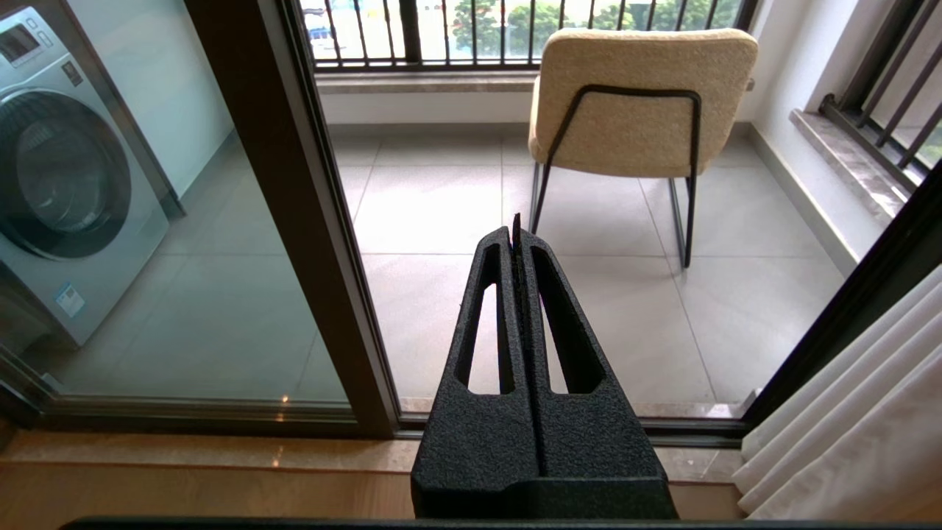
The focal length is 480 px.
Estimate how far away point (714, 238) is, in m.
1.80
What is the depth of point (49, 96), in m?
0.60
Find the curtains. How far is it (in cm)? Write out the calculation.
Pixel: (846, 412)
Opposite edges: (825, 369), (929, 486)
Apparent size = √((929 - 825)² + (486 - 369)²) = 157 px
Real size ≈ 25.1 cm
Distance from the camera = focal length · real size / apparent size = 480 · 25.1 / 157 = 76.7 cm
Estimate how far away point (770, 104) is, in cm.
209.7
